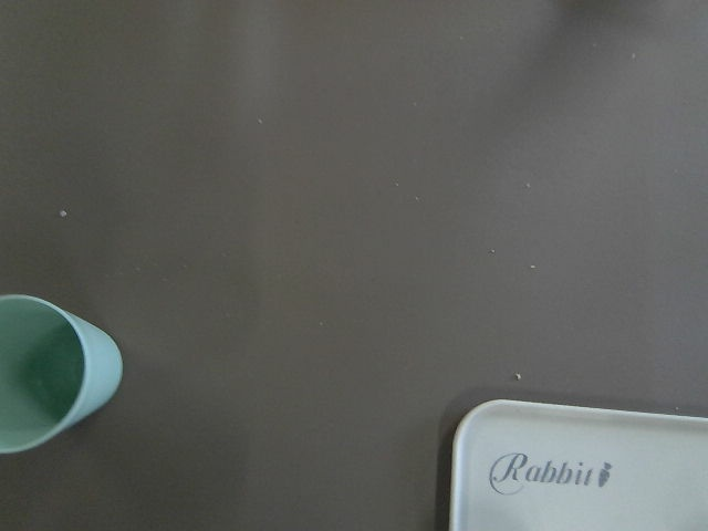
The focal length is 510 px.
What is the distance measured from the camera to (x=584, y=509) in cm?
37.1

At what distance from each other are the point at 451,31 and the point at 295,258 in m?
0.230

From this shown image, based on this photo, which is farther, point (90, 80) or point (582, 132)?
point (582, 132)

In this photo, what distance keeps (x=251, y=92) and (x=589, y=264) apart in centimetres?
29.7

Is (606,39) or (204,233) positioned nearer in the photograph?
(204,233)

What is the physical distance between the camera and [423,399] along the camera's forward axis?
1.232 ft

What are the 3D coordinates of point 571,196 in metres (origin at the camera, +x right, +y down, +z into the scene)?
(0.174, -0.058, 0.412)

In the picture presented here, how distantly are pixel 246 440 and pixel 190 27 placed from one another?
32.0 centimetres

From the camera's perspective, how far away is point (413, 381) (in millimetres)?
377

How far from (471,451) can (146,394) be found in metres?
0.234

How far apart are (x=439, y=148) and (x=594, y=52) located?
0.539 feet

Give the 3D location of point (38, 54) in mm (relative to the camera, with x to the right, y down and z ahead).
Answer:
(-243, -164, 393)

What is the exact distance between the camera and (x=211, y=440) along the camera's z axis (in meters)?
0.358

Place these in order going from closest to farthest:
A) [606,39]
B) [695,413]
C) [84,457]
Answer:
[84,457] → [695,413] → [606,39]

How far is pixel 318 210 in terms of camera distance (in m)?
0.392

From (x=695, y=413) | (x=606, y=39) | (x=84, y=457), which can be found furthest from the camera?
(x=606, y=39)

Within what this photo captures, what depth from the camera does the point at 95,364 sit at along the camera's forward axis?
12.28 inches

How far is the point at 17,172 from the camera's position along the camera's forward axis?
14.87 inches

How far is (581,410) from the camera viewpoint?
1.245 ft

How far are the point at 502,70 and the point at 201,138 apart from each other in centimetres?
25.0

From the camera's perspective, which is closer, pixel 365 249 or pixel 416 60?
pixel 365 249

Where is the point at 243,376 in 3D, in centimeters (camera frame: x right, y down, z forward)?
(-7.9, 7.7, 36.7)

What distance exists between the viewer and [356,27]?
420 mm
